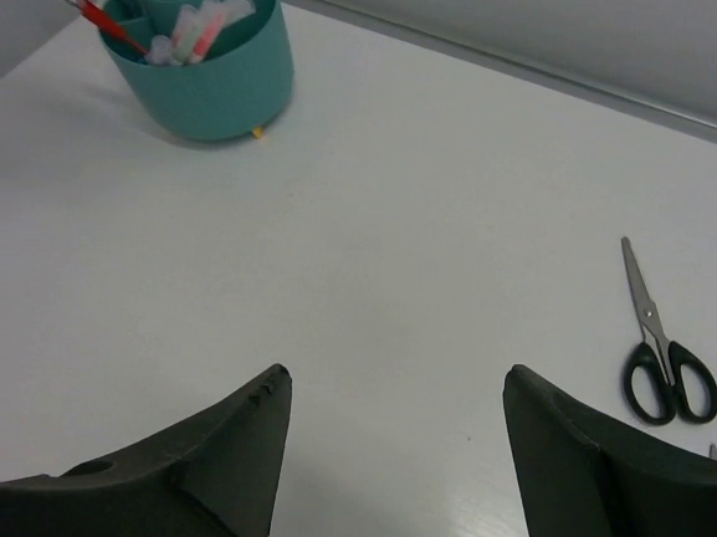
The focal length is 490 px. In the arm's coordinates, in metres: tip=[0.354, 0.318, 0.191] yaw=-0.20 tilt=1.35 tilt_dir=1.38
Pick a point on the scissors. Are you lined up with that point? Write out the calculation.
Scissors: pixel (664, 357)
Where the gripper would land if lowered vertically: (407, 483)
Offset right in the image ≈ 0.188 m
Offset up in the image ≈ 0.084 m
Image right, in the arm's axes = (cos(yaw), sin(yaw)) = (cos(-0.20), sin(-0.20)) = (0.980, -0.199)
Image up, in the arm's axes = (-sin(yaw), cos(yaw)) = (0.199, 0.980)
Move = offset right · image right + offset up · image up = 0.188 · (0.980, -0.199) + 0.084 · (0.199, 0.980) = (0.201, 0.045) m
Target = tip + move = (0.354, 0.318) + (0.201, 0.045) = (0.555, 0.363) m
Distance to move = √(0.201² + 0.045²) = 0.206 m
Lined up (within 0.02 m)? 0.206 ≥ 0.02, so no
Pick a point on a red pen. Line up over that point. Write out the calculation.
Red pen: pixel (108, 24)
Where the gripper would land if lowered vertically: (407, 483)
Offset right in the image ≈ -0.232 m
Offset up in the image ≈ 0.330 m
Image right, in the arm's axes = (cos(yaw), sin(yaw)) = (cos(-0.20), sin(-0.20)) = (0.980, -0.199)
Image up, in the arm's axes = (-sin(yaw), cos(yaw)) = (0.199, 0.980)
Move = offset right · image right + offset up · image up = -0.232 · (0.980, -0.199) + 0.330 · (0.199, 0.980) = (-0.162, 0.370) m
Target = tip + move = (0.354, 0.318) + (-0.162, 0.370) = (0.192, 0.688) m
Distance to move = √((-0.162)² + 0.370²) = 0.404 m
Lined up before the move (within 0.02 m)? 0.404 ≥ 0.02, so no
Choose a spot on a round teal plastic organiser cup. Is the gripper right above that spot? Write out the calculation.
Round teal plastic organiser cup: pixel (219, 98)
Where the gripper would land if lowered vertically: (407, 483)
Offset right in the image ≈ -0.147 m
Offset up in the image ≈ 0.284 m
Image right, in the arm's axes = (cos(yaw), sin(yaw)) = (cos(-0.20), sin(-0.20)) = (0.980, -0.199)
Image up, in the arm's axes = (-sin(yaw), cos(yaw)) = (0.199, 0.980)
Move = offset right · image right + offset up · image up = -0.147 · (0.980, -0.199) + 0.284 · (0.199, 0.980) = (-0.088, 0.308) m
Target = tip + move = (0.354, 0.318) + (-0.088, 0.308) = (0.266, 0.626) m
Distance to move = √((-0.088)² + 0.308²) = 0.320 m
Lined up (within 0.02 m)? 0.320 ≥ 0.02, so no
